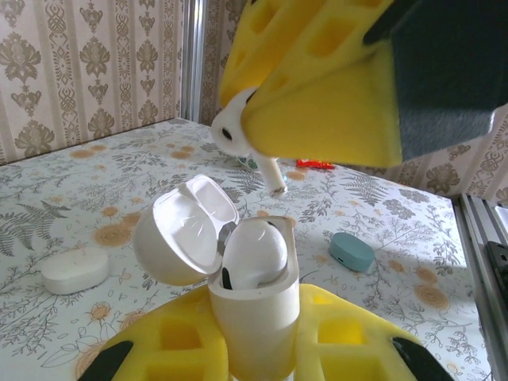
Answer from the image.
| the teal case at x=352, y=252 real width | 2.3in |
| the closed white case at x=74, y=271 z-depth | 11.6in |
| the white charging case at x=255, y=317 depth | 2.5in |
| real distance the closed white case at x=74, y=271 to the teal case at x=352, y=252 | 12.3in |
